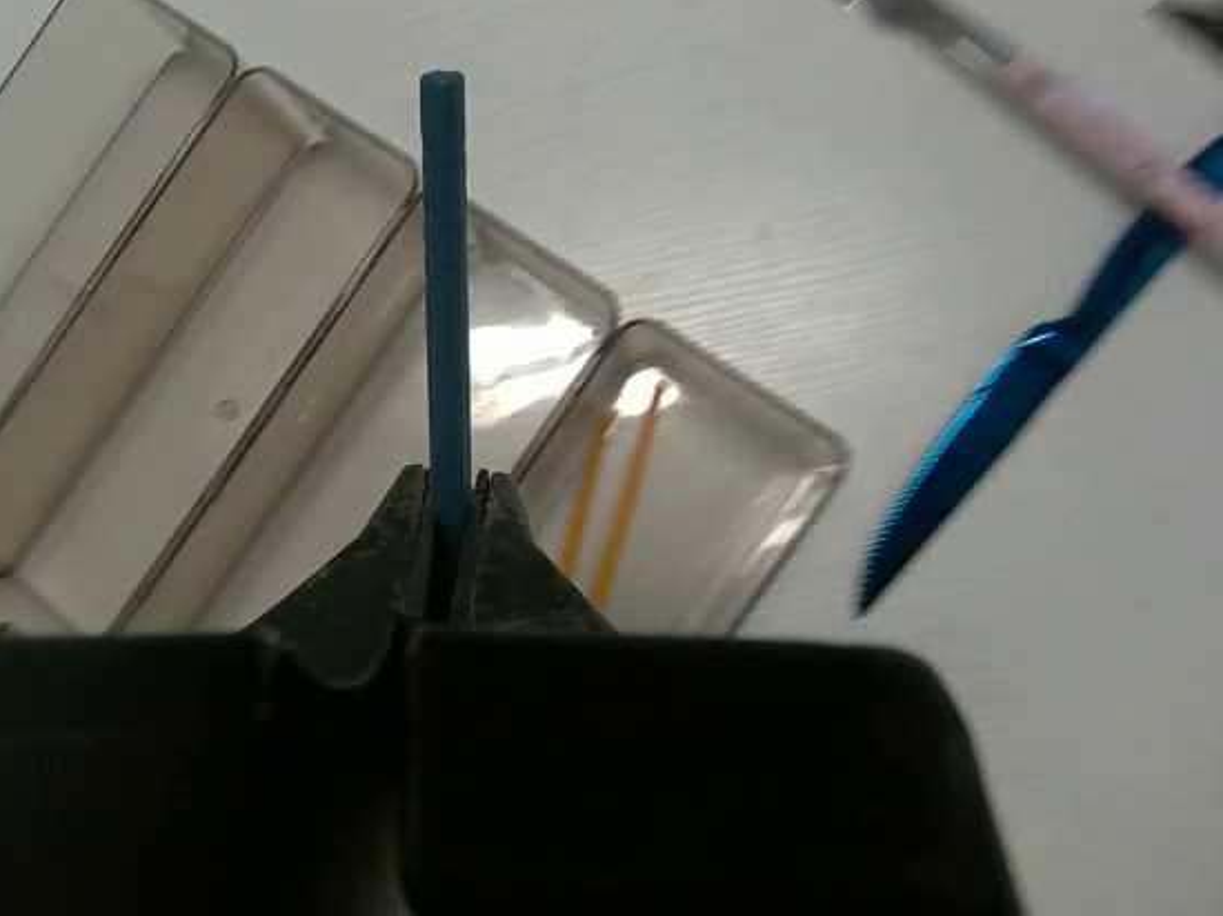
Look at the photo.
Does the dark knife at (x=1012, y=392) fit in 0.8 centimeters of space side to side?
no
Tell me how long the dark knife at (x=1012, y=392) is, end to end. Give it in centimeters. Tell me briefly.
15.5 centimeters or so.
